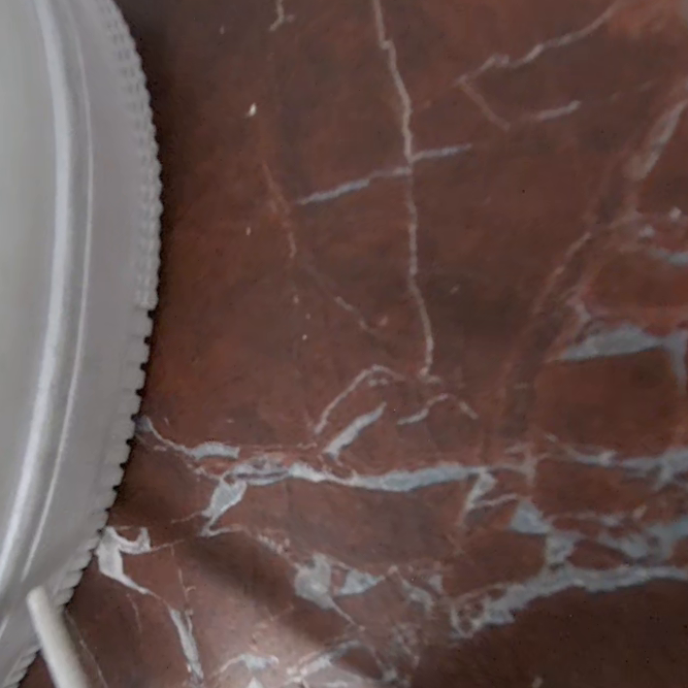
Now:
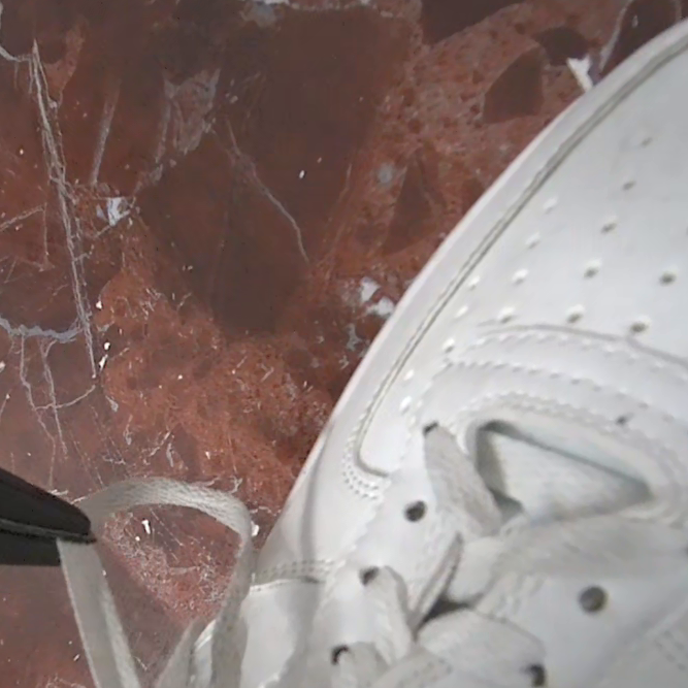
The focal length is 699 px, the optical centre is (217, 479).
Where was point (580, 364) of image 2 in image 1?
out of view
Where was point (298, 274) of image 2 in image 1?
out of view
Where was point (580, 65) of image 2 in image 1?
out of view
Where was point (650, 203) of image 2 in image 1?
out of view
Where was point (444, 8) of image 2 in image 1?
out of view
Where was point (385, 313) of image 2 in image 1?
out of view
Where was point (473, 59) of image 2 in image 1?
out of view
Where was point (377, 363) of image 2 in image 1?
out of view
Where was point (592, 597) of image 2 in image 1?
out of view
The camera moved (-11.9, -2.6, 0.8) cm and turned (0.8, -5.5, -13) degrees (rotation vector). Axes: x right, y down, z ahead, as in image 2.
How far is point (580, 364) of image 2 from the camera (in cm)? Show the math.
In image 1: out of view, so can't triangulate
Estimated depth ≈ 10.4 cm
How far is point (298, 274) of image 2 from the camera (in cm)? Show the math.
In image 1: out of view, so can't triangulate
Estimated depth ≈ 21.0 cm
